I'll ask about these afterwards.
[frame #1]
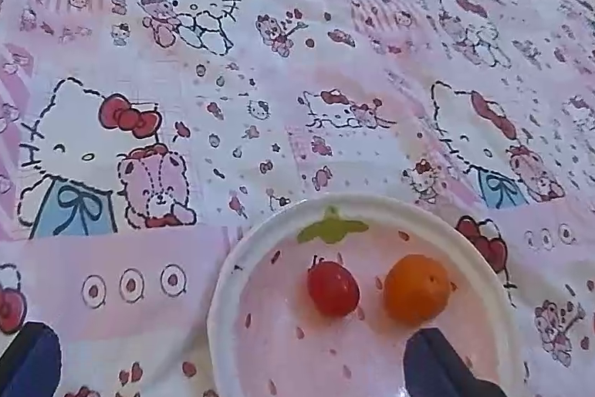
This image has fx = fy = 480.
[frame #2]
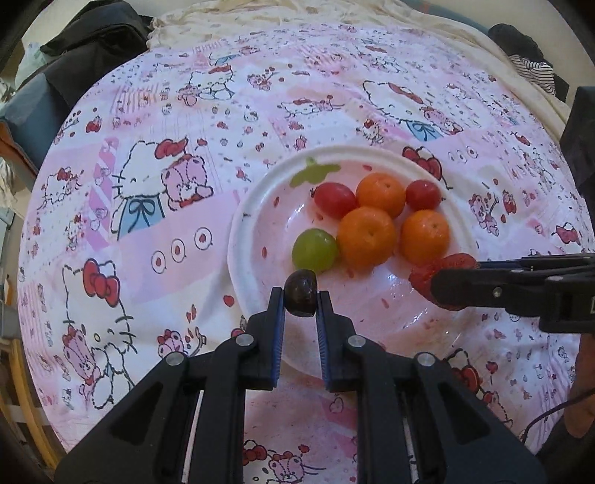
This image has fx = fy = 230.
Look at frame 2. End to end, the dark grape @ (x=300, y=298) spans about 1.0 inches.
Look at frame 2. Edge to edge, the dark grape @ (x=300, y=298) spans 0.6 inches.
